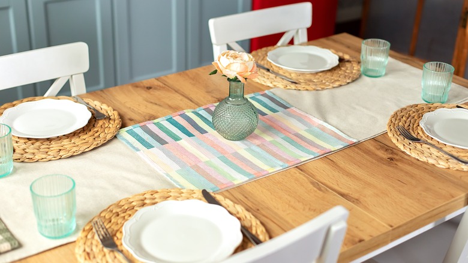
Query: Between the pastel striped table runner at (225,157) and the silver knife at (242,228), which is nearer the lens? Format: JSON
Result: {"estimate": "silver knife"}
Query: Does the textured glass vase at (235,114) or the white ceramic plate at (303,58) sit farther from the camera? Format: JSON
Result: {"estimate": "white ceramic plate"}
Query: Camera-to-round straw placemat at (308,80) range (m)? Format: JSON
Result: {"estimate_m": 2.4}
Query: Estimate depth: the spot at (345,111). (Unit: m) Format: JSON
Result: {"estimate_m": 2.3}
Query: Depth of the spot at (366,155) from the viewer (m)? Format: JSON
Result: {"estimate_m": 2.1}
